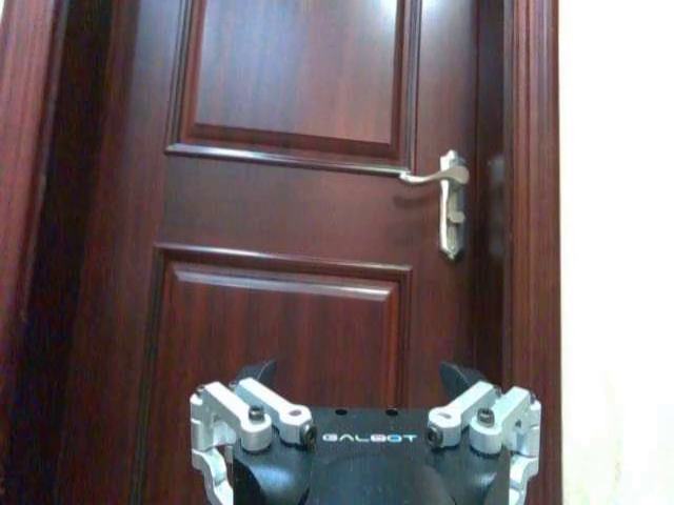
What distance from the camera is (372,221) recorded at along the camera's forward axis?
615 millimetres

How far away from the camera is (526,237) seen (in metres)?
0.51

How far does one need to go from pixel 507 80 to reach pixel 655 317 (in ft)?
1.16

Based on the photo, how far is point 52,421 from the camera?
52.5 cm

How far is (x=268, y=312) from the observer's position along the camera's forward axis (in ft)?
1.94

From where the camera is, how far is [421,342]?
0.60m

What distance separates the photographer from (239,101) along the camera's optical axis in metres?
0.62

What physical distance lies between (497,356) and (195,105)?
1.975 feet

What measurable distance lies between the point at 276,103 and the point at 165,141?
20.2 cm

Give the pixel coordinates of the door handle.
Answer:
(448, 199)

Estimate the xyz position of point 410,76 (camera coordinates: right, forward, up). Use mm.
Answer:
(126, 648, 255)

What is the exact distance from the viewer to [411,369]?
0.59m

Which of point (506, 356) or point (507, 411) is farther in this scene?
point (506, 356)

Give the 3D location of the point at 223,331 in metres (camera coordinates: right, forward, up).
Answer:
(-0.204, 0.584, -0.097)

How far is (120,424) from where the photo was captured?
559 mm

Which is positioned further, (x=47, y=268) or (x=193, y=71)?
(x=193, y=71)

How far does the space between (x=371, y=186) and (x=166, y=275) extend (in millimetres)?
374

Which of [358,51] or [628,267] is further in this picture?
[358,51]
